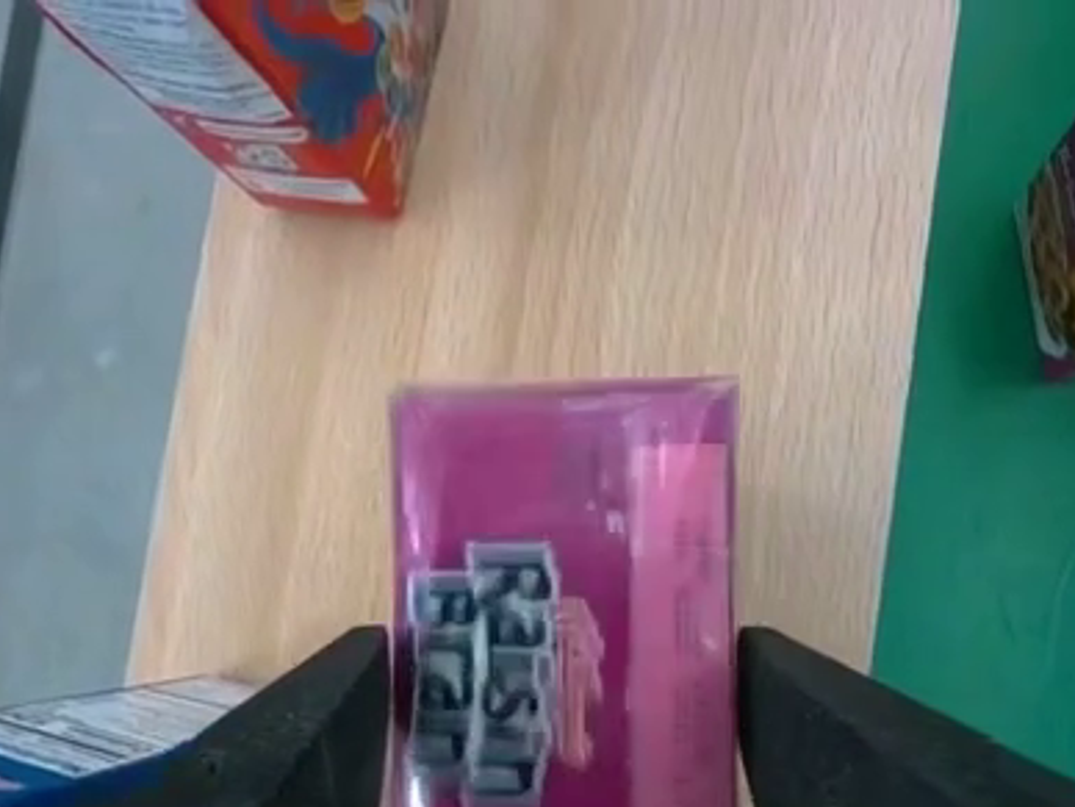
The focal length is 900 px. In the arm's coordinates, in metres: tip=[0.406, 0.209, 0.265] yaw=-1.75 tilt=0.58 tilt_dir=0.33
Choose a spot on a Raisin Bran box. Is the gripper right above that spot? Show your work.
Raisin Bran box: at (563, 675)
Spot straight below the gripper: (564, 664)
Gap right in the picture ≈ 0.001 m
Gap up in the picture ≈ -0.002 m
Picture right, in the arm's axes = (cos(yaw), sin(yaw)) = (cos(-1.75), sin(-1.75)) = (-0.178, -0.984)
Picture up, in the arm's axes = (-sin(yaw), cos(yaw)) = (0.984, -0.178)
Move = gap right * picture right + gap up * picture up = 0.001 * (-0.178, -0.984) + (-0.002) * (0.984, -0.178) = (-0.002, -0.001) m
Target = tip + move = (0.406, 0.209) + (-0.002, -0.001) = (0.404, 0.208) m
Distance to move = sqrt((-0.002)^2 + (-0.001)^2) = 0.002 m
Lined up (within 0.02 m)? 0.002 < 0.02, so yes
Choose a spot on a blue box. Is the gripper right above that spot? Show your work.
Blue box: at (6, 755)
Spot straight below the gripper: (564, 664)
Gap right in the picture ≈ -0.097 m
Gap up in the picture ≈ -0.016 m
Picture right, in the arm's axes = (cos(yaw), sin(yaw)) = (cos(-1.75), sin(-1.75)) = (-0.178, -0.984)
Picture up, in the arm's axes = (-sin(yaw), cos(yaw)) = (0.984, -0.178)
Move = gap right * picture right + gap up * picture up = -0.097 * (-0.178, -0.984) + (-0.016) * (0.984, -0.178) = (0.002, 0.098) m
Target = tip + move = (0.406, 0.209) + (0.002, 0.098) = (0.408, 0.307) m
Distance to move = sqrt(0.002^2 + 0.098^2) = 0.098 m
Lined up (within 0.02 m)? 0.098 >= 0.02, so no
